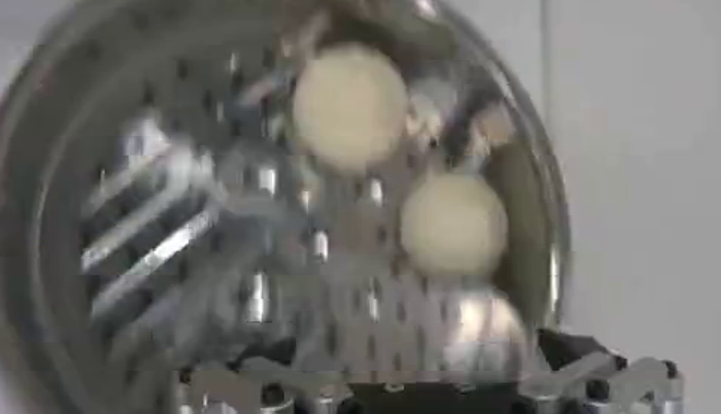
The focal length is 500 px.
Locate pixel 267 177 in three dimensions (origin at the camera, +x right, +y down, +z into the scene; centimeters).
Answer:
(-5.7, -1.8, 31.3)

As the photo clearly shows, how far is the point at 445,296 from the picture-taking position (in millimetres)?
336

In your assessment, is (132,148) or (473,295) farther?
(473,295)

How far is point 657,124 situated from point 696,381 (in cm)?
22.9

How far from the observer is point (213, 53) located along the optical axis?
318mm

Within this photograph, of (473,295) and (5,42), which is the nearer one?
(473,295)

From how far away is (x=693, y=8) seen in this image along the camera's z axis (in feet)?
1.41

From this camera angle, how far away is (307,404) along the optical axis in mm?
129

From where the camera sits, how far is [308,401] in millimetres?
130

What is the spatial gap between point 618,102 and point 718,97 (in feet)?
0.34

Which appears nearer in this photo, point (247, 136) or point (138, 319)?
point (138, 319)

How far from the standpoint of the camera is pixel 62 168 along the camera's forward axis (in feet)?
0.90

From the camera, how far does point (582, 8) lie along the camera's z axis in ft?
1.84

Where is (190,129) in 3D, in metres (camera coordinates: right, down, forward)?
(-0.101, -0.046, 0.305)

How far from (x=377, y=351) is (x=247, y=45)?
213 millimetres

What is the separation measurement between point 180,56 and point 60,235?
12.3 cm

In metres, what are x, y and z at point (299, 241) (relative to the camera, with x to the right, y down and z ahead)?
(-0.037, 0.022, 0.313)

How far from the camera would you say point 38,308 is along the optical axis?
25.0 centimetres

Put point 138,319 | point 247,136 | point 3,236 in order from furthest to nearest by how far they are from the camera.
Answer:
1. point 247,136
2. point 138,319
3. point 3,236

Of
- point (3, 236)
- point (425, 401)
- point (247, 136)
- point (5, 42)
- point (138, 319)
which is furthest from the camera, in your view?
point (5, 42)

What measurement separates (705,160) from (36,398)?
47.2 cm

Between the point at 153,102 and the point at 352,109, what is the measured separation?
11.6 centimetres

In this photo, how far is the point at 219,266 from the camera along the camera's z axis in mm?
294
